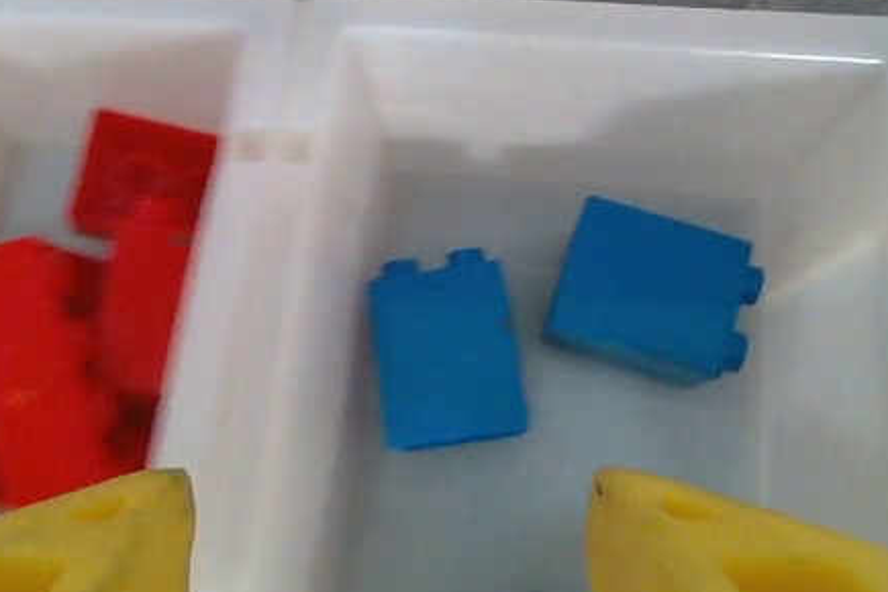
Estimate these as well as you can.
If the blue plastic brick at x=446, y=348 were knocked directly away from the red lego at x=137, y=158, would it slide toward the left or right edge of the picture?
right

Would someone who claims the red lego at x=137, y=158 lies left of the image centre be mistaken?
no

